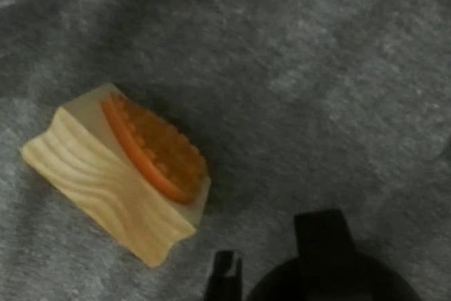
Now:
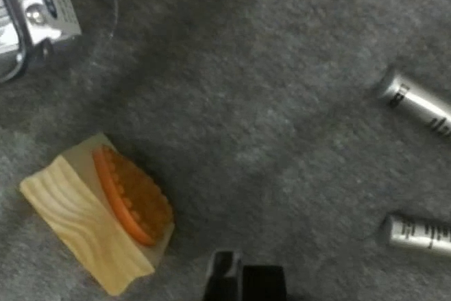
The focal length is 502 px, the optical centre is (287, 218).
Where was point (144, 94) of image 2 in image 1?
[150, 27]
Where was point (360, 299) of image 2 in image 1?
[436, 232]
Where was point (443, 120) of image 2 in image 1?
out of view
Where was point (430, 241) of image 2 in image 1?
out of view
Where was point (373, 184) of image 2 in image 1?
[437, 91]
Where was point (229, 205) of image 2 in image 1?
[269, 145]
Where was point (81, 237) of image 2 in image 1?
[105, 203]
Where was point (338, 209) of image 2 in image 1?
[398, 130]
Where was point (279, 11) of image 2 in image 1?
out of view
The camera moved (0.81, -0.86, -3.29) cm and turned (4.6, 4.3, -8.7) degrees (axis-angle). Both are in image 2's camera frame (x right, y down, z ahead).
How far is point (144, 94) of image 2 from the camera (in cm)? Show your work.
Same point in image 1: (150, 27)
Lens distortion: small
Without the rotation = (150, 27) rotated by (-4.6, -4.3, 8.7) degrees = (141, 47)
Disparity in y = 47 - 94 = -47 px
Pixels from centre = 47 - 218 = -171 px
Depth = (focal length * move down - pixels from centre * move ahead) / disparity = (502 * (-0.86) - (-171) * (-3.29)) / (-47) = (-431.72 - 562.59) / (-47) = -994.31 / (-47) = 21.2 cm
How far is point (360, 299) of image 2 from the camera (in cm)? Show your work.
Same point in image 1: (436, 232)
Lens distortion: small
Without the rotation = (436, 232) rotated by (-4.6, -4.3, 8.7) degrees = (390, 291)
Disparity in x = 390 - 360 = 30 px
Pixels from centre = 390 - 287 = 103 px
Depth = (focal length * move right - pixels from centre * move ahead) / disparity = (502 * 0.81 - 103 * (-3.29)) / 30 = (406.62 - (-338.87)) / 30 = 745.49 / 30 = 24.8 cm
